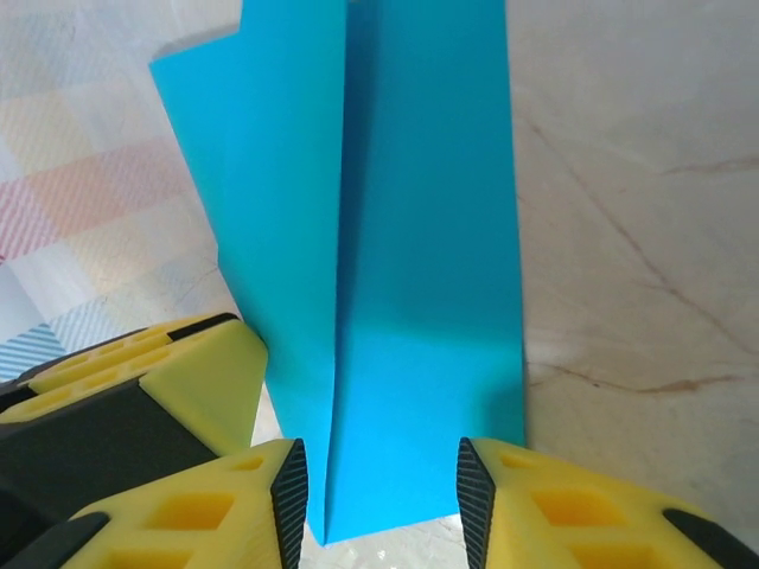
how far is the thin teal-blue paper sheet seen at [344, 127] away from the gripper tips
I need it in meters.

roughly 0.064 m

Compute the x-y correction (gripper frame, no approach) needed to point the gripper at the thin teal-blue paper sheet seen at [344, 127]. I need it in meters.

0.007 m to the left / 0.061 m up

